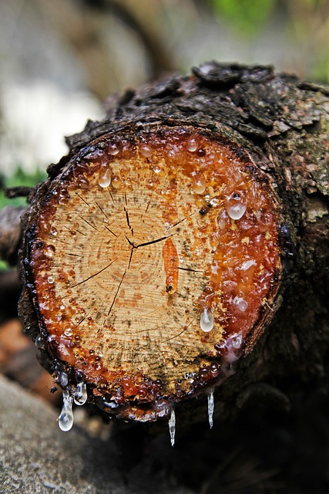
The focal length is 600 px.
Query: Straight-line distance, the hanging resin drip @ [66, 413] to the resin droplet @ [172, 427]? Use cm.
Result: Just about 4.9 centimeters.
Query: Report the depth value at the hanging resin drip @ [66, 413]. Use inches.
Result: I'd estimate 11.0 inches.
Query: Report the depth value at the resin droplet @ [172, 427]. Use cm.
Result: I'd estimate 27.7 centimeters.
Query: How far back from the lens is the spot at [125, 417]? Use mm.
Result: Around 268 millimeters.
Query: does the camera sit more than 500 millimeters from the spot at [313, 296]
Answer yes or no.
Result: No.
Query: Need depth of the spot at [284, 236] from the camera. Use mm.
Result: 267 millimeters from the camera.
